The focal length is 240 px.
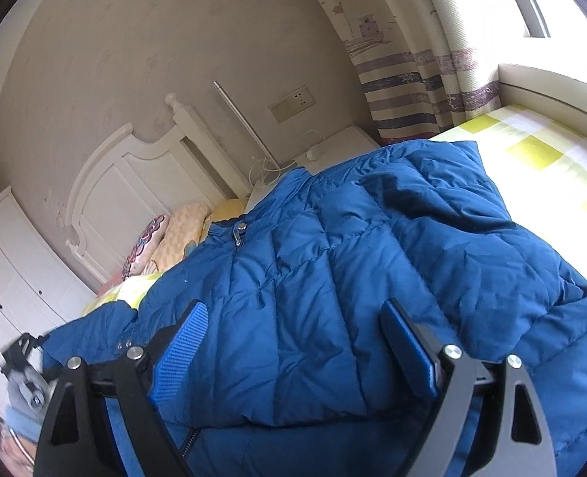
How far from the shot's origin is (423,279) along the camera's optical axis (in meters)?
0.125

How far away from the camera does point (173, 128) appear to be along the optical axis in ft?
2.821

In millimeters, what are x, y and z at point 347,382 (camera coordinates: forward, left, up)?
(105, -26, -72)

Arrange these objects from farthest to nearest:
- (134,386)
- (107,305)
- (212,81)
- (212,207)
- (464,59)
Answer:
(212,207) > (212,81) > (107,305) > (464,59) > (134,386)

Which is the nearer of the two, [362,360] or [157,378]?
[157,378]

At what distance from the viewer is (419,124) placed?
1.820ft

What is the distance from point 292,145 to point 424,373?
38.38 inches

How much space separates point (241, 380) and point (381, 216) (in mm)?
151

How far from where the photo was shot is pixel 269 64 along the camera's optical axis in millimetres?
749

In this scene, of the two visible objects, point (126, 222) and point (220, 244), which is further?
point (126, 222)

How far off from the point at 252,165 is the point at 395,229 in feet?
3.002

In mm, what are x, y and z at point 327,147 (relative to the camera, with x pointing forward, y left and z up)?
(827, -120, 322)

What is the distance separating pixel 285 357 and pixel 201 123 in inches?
38.61

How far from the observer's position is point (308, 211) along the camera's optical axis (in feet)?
0.744

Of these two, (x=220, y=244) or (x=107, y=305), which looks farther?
(x=107, y=305)

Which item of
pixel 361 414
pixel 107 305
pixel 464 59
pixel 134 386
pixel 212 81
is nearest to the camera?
pixel 134 386

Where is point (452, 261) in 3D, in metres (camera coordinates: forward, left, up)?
(0.117, -0.090, -0.013)

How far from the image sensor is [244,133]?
0.913 m

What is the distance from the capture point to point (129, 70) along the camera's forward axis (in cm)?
70.5

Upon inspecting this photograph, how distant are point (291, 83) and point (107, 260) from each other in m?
1.566

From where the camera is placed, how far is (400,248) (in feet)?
0.486

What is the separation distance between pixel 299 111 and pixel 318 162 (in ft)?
0.863

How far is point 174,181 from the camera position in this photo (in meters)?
1.011
